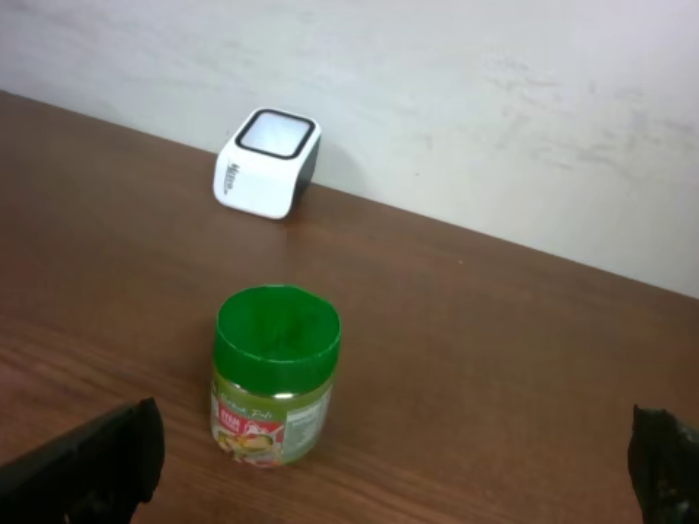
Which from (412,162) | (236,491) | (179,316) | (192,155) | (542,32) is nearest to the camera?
(236,491)

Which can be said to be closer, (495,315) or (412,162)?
(495,315)

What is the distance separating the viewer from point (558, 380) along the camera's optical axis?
1.265 feet

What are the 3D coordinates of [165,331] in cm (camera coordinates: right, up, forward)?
(-13.4, -5.1, 35.5)

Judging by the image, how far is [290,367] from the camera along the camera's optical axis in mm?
232

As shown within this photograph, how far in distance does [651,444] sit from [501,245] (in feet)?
1.76

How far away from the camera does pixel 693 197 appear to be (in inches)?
20.73

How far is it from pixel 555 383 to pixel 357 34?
441 millimetres

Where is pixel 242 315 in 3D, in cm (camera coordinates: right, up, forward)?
(-5.6, -2.8, 25.4)

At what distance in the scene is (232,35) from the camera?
601 millimetres

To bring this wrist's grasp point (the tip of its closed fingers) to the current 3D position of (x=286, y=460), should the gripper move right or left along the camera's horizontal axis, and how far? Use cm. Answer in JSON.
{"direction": "left", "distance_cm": 4.2}

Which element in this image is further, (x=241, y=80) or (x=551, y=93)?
(x=241, y=80)

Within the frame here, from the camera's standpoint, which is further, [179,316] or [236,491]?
[179,316]

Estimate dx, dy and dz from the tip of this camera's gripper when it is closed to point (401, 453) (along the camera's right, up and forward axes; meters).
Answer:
(0.026, -0.086, 0.202)

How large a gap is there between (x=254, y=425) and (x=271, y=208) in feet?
1.04

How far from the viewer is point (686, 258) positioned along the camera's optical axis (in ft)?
1.83

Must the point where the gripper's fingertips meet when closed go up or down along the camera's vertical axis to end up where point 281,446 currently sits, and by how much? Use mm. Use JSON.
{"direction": "down", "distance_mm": 66}

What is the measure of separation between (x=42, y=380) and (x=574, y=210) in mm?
560

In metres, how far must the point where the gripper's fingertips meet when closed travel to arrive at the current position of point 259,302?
0.18

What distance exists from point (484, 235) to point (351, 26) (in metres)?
0.30

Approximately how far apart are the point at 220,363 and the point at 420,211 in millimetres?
437

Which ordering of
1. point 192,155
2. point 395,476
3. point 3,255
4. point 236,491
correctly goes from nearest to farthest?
point 236,491, point 395,476, point 3,255, point 192,155

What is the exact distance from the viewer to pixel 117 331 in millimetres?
347

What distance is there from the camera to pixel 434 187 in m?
0.61

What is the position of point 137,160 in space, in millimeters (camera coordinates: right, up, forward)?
(-263, 127, 609)

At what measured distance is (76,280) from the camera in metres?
0.39

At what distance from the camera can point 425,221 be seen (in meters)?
0.61
